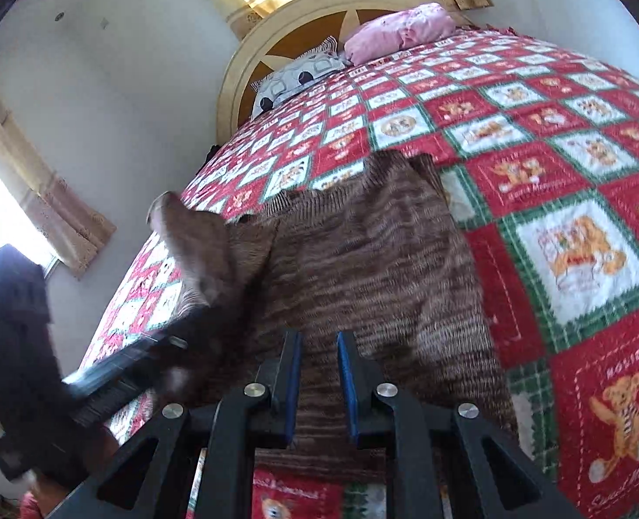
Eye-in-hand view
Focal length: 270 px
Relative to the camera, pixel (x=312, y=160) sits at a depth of 39.8 cm.
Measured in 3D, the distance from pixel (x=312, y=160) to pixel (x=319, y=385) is 34.6 cm.
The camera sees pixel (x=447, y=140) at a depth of 25.4 cm.
